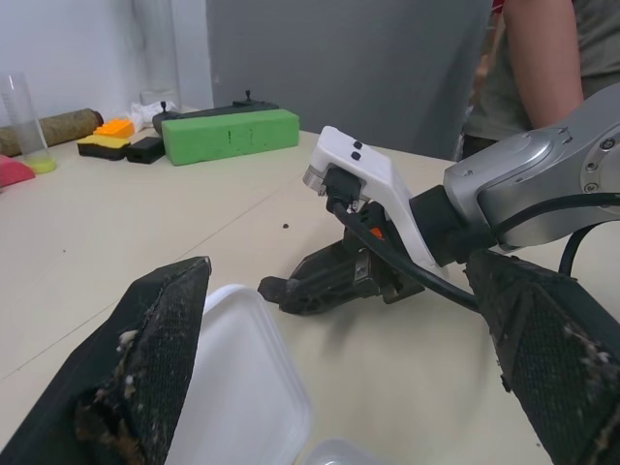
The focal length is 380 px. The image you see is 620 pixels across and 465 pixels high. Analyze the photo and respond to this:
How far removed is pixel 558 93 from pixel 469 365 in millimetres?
602

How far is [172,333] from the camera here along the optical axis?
7.4 cm

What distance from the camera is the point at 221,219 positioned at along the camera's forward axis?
397 mm

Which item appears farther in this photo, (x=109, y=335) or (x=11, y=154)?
(x=11, y=154)

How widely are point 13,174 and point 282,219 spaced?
1.150 feet

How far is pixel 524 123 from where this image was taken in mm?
767

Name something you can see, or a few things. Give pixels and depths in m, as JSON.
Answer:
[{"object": "person", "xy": [542, 57], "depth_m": 0.623}]

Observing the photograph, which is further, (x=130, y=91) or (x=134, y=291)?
(x=130, y=91)

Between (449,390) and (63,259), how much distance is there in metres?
0.325

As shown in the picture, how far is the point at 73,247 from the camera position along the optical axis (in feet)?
1.137

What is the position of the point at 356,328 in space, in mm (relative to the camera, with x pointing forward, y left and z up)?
(262, -31, -64)

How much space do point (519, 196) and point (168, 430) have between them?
0.192m

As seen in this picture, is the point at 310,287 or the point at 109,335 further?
the point at 310,287

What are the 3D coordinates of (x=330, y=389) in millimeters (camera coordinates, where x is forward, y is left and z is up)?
(222, -12, -91)

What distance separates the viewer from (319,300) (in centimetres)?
25.7

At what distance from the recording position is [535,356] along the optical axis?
73 millimetres

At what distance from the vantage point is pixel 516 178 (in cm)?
19.4

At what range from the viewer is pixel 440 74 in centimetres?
86.0
